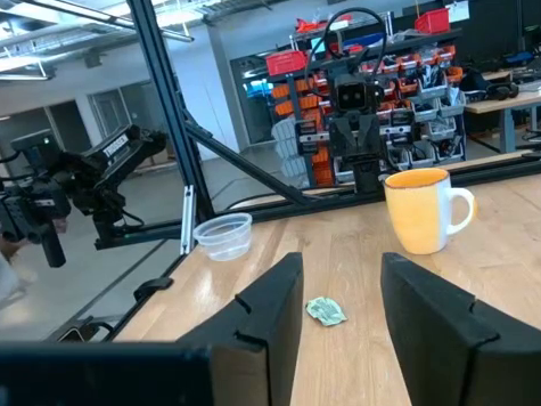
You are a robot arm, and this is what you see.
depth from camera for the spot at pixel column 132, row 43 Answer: 545.4 centimetres.
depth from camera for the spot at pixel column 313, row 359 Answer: 35.3 centimetres.
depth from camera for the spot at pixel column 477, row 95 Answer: 226.1 centimetres.
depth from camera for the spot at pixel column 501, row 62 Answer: 308.1 centimetres.
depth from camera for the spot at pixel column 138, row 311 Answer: 54.8 centimetres.
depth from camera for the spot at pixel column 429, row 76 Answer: 215.6 centimetres.
